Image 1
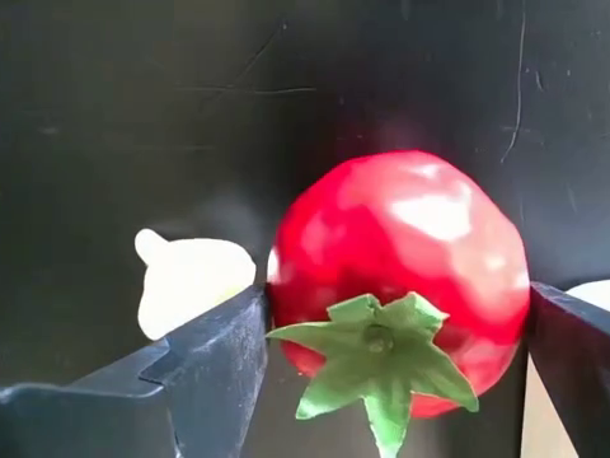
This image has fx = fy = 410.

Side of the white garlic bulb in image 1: left.
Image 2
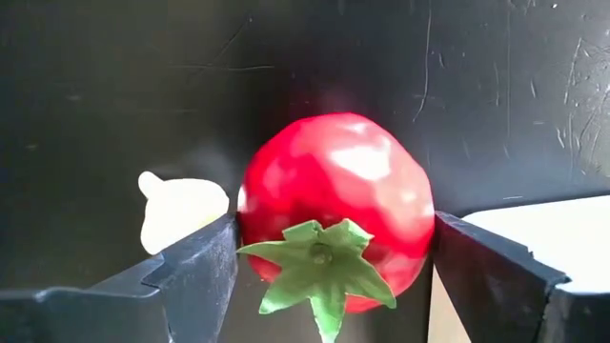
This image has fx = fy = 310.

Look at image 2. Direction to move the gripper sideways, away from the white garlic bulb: right.
